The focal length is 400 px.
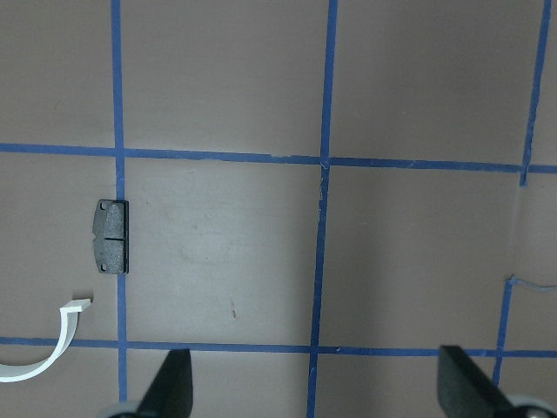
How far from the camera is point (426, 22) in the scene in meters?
0.454

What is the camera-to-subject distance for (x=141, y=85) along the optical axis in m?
0.456

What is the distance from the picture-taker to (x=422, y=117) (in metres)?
0.471

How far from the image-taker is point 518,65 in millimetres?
465

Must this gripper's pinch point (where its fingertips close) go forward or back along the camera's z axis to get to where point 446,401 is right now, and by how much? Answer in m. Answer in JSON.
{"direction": "back", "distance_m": 0.023}

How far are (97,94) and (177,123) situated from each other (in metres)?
0.095

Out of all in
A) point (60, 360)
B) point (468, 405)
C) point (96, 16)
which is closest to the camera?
point (468, 405)

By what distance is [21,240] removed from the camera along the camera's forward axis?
0.480 meters

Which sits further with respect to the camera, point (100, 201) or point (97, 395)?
point (97, 395)

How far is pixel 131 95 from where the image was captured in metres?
0.458

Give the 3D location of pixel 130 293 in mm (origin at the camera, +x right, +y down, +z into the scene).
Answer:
(-184, 101, 494)

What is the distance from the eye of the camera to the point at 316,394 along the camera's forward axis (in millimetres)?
523

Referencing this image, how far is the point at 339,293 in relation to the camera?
502 millimetres

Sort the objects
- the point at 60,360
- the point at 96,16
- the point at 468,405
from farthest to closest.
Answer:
1. the point at 60,360
2. the point at 96,16
3. the point at 468,405

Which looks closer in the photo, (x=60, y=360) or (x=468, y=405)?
(x=468, y=405)

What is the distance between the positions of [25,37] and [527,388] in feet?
2.456

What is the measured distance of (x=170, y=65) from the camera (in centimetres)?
45.4

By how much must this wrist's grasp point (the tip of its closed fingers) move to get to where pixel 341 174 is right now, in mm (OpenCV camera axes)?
(60, -100, 319)

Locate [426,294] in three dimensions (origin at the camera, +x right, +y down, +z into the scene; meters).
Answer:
(0.182, 0.105, 0.505)

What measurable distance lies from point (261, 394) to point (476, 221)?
1.139ft

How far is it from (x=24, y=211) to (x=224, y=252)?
9.40 inches

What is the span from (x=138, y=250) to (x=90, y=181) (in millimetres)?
98

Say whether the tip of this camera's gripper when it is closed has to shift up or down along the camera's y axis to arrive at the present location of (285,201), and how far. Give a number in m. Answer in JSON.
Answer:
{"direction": "up", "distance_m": 0.068}

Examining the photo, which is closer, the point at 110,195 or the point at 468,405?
the point at 468,405

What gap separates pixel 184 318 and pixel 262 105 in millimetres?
275

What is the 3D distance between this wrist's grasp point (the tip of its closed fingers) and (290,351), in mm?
371

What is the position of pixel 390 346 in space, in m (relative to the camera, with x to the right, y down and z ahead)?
(0.140, 0.173, 0.515)
